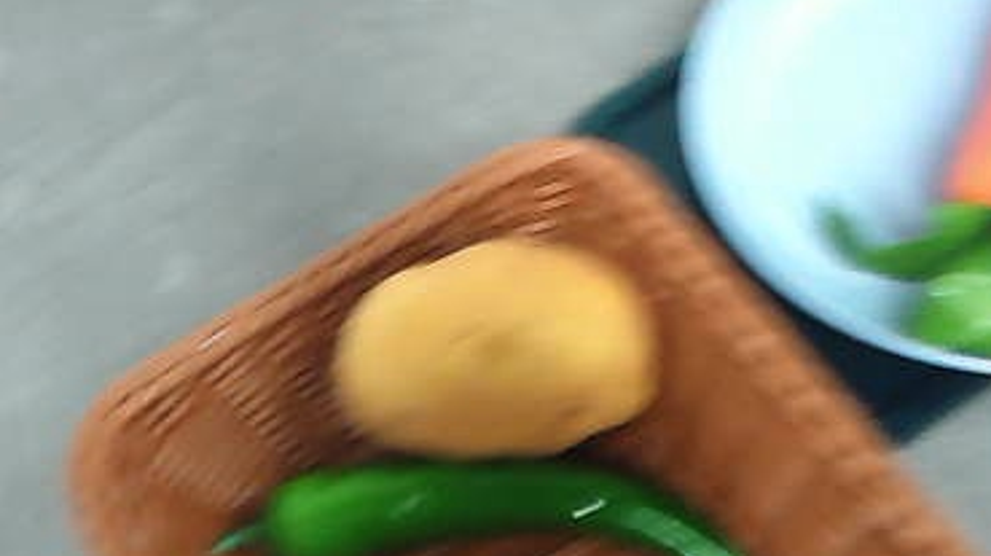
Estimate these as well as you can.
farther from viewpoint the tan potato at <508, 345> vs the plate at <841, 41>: the plate
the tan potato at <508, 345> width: 6 cm
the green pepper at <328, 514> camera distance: 36 cm
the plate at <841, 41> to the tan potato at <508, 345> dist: 19 cm
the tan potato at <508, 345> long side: 9 cm
